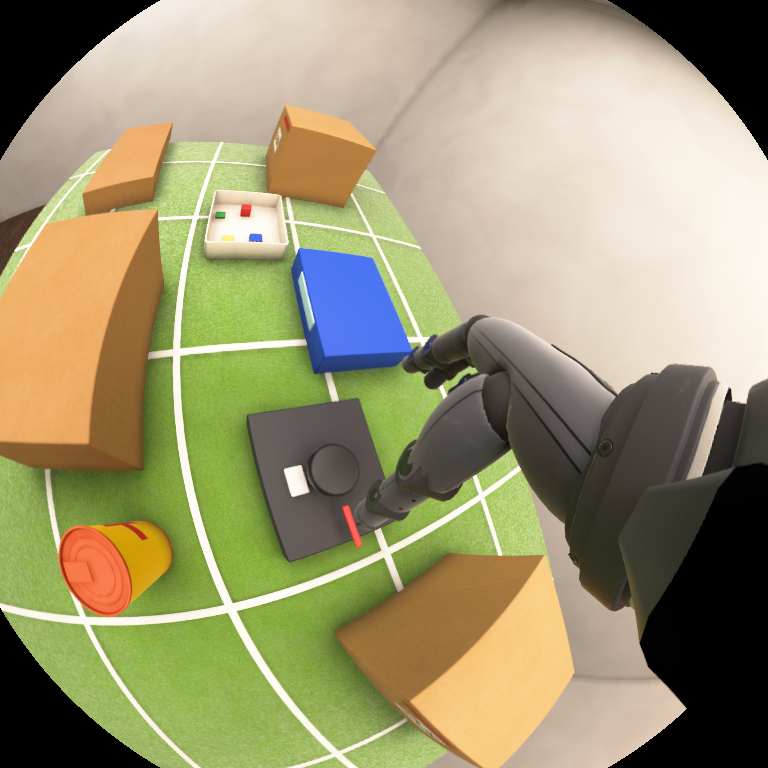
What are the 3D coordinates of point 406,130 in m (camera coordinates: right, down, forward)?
(0.161, -1.814, 1.303)

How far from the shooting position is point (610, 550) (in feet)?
0.098

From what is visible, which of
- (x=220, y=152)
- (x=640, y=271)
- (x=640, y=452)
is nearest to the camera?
(x=640, y=452)

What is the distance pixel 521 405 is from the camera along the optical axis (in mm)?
68

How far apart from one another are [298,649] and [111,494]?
0.265 meters

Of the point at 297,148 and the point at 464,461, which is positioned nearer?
the point at 464,461

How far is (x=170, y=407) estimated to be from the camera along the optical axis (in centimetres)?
23.6

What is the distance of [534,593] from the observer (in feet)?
0.592

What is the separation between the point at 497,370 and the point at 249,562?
11.54 inches

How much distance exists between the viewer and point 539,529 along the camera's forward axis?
1.479 ft

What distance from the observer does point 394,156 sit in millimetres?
1453

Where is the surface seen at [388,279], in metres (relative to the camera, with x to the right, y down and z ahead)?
(0.009, -0.216, 0.525)

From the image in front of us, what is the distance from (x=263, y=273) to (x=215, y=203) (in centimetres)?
23.0

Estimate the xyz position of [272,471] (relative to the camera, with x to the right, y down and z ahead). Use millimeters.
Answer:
(-113, 89, 246)

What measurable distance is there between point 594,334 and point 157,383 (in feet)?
3.840

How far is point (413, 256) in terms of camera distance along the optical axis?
2.044 ft

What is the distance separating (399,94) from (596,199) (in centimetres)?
165.5

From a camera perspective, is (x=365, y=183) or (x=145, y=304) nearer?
(x=145, y=304)

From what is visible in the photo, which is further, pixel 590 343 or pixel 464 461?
pixel 590 343

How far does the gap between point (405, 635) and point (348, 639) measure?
0.221 feet

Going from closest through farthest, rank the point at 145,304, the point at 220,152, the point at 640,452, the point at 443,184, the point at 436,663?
the point at 640,452
the point at 436,663
the point at 145,304
the point at 220,152
the point at 443,184

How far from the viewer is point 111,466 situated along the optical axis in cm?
15.2

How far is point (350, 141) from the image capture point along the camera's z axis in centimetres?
40.0
